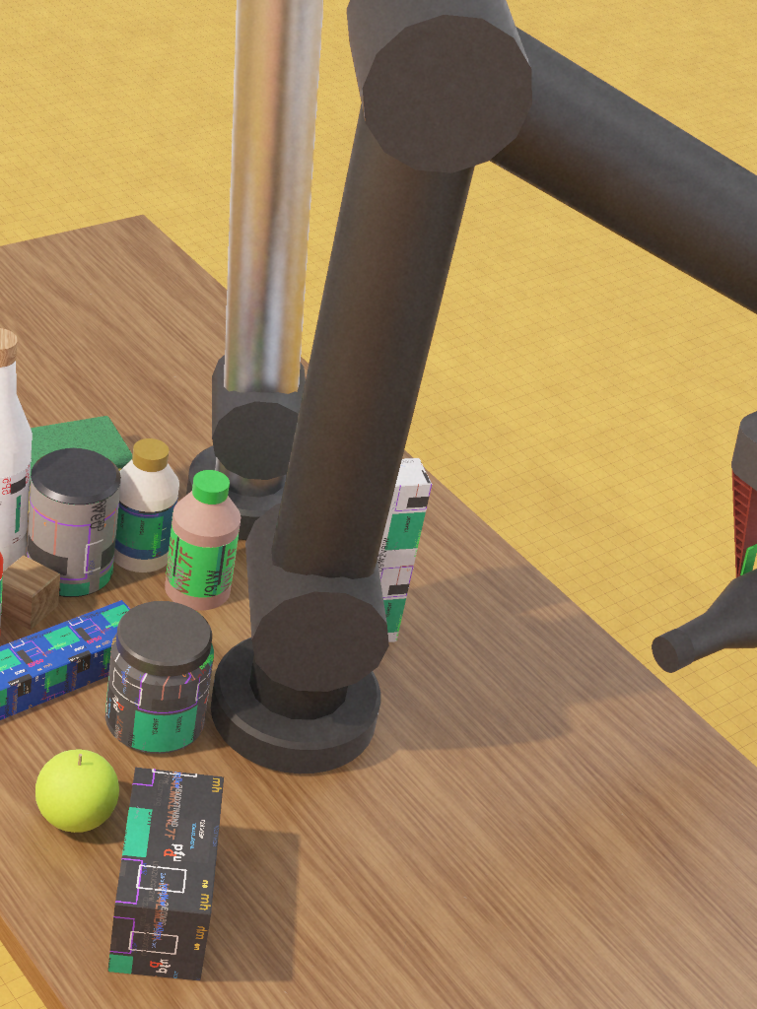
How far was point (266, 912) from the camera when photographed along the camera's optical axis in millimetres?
1314

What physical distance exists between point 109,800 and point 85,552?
26.1 centimetres

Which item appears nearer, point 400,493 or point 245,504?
point 400,493

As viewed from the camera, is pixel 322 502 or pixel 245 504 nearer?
pixel 322 502

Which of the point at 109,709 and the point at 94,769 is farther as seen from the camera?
the point at 109,709

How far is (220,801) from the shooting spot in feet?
4.240

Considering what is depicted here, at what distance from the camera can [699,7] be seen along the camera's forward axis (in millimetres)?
4810

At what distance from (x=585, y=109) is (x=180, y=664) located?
20.31 inches

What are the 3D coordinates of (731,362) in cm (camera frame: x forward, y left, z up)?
(343.1, -67.0, 27.0)

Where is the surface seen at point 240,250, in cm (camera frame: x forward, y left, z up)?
(148.5, 11.4, 20.8)

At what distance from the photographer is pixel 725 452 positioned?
3190mm

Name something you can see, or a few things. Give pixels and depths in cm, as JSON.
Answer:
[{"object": "can", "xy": [74, 518], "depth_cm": 148.4}, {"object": "bottle", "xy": [146, 508], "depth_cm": 153.8}]

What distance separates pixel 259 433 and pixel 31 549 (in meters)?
0.219

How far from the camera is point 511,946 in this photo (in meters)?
1.326

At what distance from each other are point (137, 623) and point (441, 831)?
0.285m

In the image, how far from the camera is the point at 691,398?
330.9 cm

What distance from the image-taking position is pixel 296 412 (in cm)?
156.1

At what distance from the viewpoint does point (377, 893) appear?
1.345m
